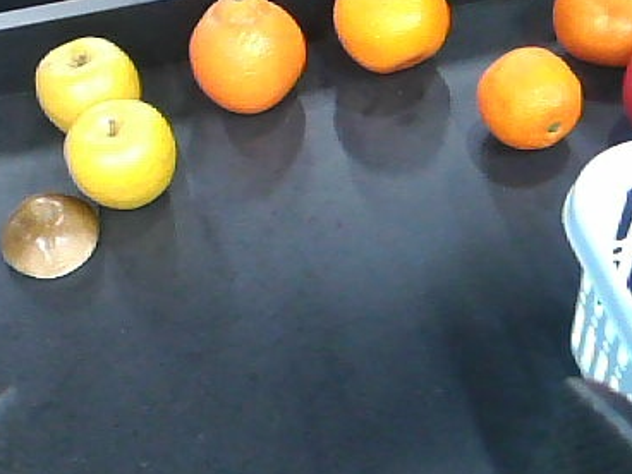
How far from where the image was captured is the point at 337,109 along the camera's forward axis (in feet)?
2.335

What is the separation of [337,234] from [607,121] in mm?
239

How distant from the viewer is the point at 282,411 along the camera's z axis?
54.2 cm

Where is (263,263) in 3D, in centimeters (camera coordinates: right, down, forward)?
(-3.8, 2.0, 61.6)

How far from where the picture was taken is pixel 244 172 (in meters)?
0.673

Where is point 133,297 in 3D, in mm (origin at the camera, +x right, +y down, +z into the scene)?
(-130, 44, 603)

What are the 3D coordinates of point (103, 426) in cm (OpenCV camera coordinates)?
(-13.5, 12.1, 54.1)

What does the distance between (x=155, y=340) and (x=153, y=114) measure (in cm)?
17.2

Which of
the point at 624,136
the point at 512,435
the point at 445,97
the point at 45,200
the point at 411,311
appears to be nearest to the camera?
the point at 512,435

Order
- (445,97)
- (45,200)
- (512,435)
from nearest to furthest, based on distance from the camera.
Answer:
(512,435), (45,200), (445,97)

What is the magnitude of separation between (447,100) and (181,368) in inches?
12.52

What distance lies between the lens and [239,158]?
683 millimetres

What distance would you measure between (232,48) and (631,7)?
1.002ft

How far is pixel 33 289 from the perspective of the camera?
2.009 feet

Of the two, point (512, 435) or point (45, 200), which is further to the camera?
point (45, 200)

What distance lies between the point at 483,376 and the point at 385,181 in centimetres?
17.9

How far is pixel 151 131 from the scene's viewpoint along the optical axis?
0.621 meters

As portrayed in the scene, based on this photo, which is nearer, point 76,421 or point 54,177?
point 76,421

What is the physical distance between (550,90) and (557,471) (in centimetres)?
53.7

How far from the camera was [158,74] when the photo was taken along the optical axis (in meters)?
0.752

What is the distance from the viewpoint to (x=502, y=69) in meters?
0.638

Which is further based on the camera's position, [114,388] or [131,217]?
[131,217]

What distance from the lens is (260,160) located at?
2.232ft
